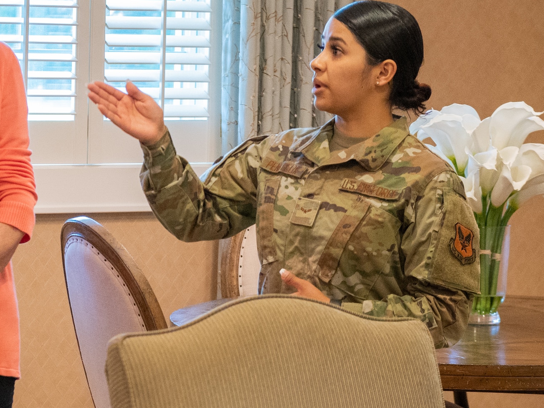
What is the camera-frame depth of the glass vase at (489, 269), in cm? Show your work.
Opposite edges: (496, 226), (485, 324)
True size across the line of sight ≈ 20.9 cm
Size in pixels = sqrt((496 - 485)^2 + (324 - 226)^2) = 99 px
Focal length ≈ 1880 px
Distance = focal length * true size / size in pixels = 1880 * 20.9 / 99 = 396.9 cm
